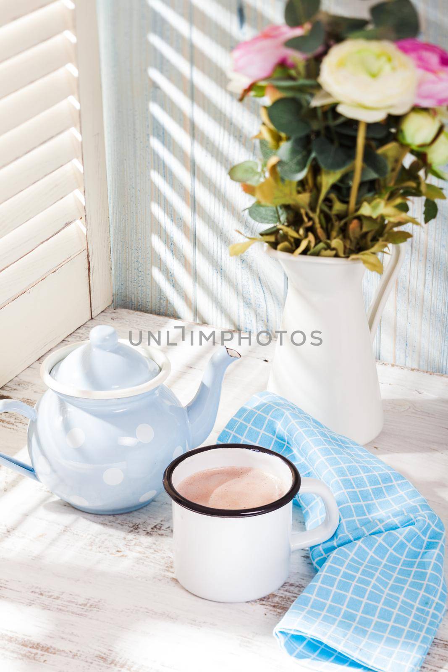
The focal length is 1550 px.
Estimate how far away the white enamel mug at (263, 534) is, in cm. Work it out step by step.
Edges: (172, 523), (339, 523)
Physical size ~ 11.1 cm
Size in the image = 339 - 172 = 167 px
Distance from the camera = focal length * physical size / size in the image = 1550 * 11.1 / 167 = 103.0 cm
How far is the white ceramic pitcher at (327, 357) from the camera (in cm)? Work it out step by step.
Edges: (343, 258), (338, 434)
Physical size ~ 13.5 cm
Size in the image = sqrt((343 - 338)**2 + (434 - 258)**2) = 176 px
Distance from the camera = focal length * physical size / size in the image = 1550 * 13.5 / 176 = 118.9 cm
